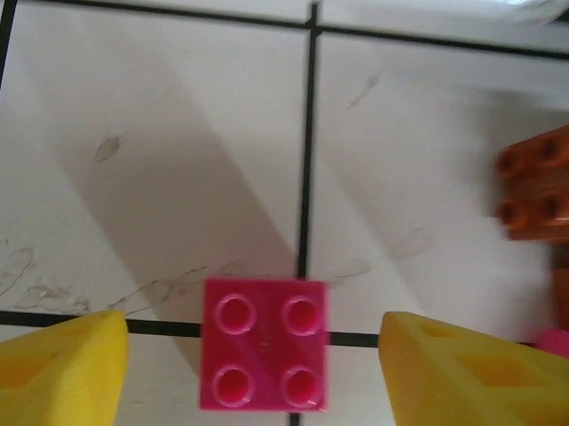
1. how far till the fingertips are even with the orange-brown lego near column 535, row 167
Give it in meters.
0.04 m
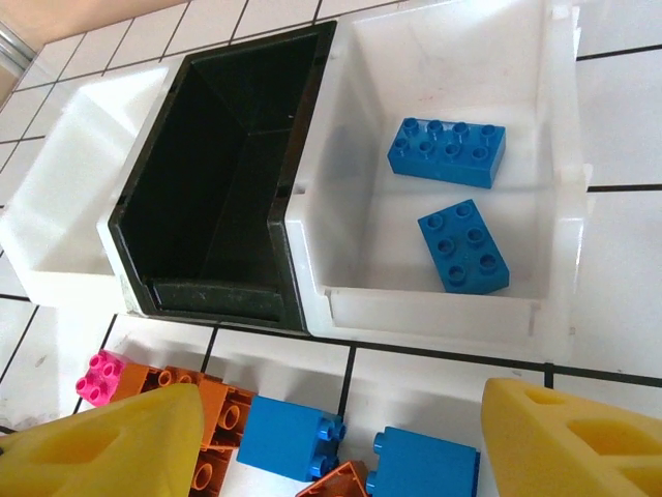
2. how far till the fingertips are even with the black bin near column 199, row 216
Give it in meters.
0.21 m
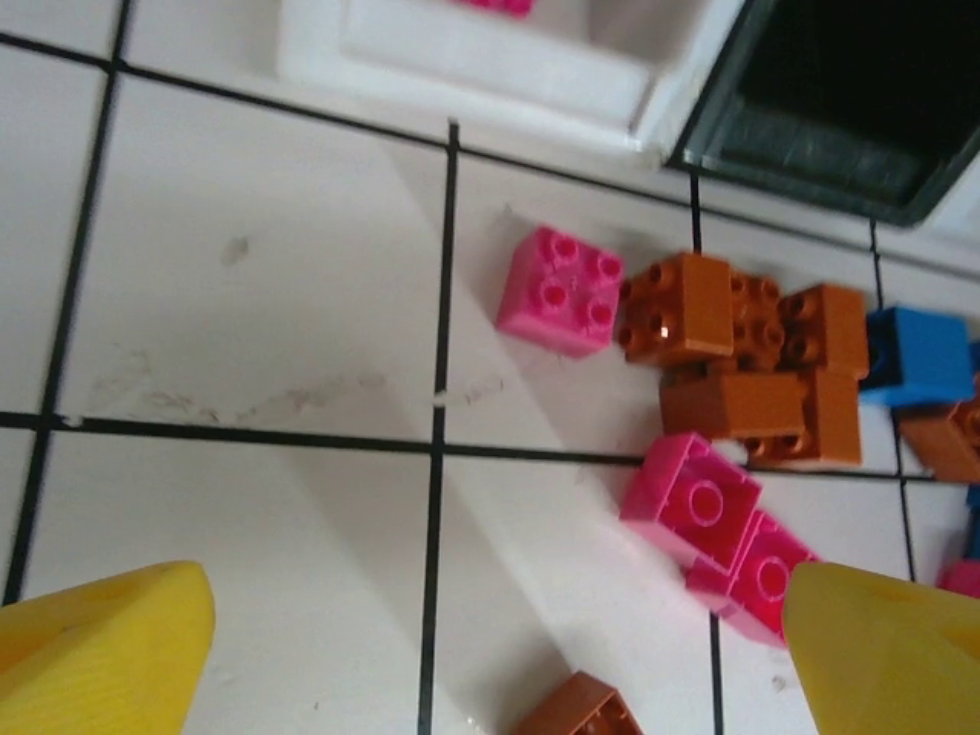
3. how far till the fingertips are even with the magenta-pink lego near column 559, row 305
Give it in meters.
0.10 m
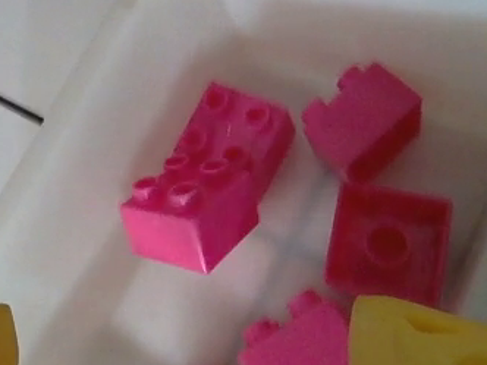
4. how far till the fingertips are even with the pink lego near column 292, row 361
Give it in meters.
0.04 m
